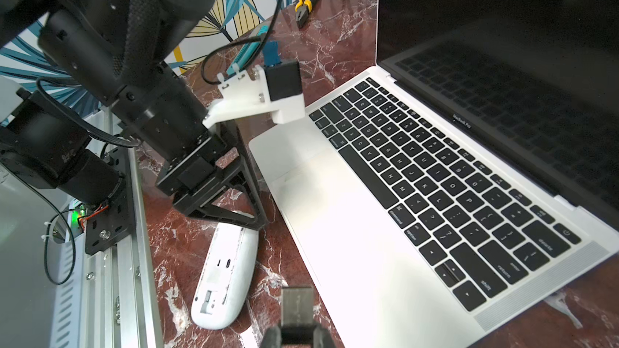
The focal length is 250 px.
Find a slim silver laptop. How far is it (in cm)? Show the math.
Location: (459, 180)
Opposite edges: (378, 8), (556, 289)
Span in pixels = √((556 - 378)² + (289 - 8)²) = 333 px
Actual span ≈ 31.6 cm
Depth = focal length × actual span / span in pixels = 250 × 31.6 / 333 = 23.7 cm
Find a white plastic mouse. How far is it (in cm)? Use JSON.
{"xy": [229, 262], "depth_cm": 24.4}
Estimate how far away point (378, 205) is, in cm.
24.8
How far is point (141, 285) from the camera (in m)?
0.293
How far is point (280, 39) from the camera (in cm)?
49.8
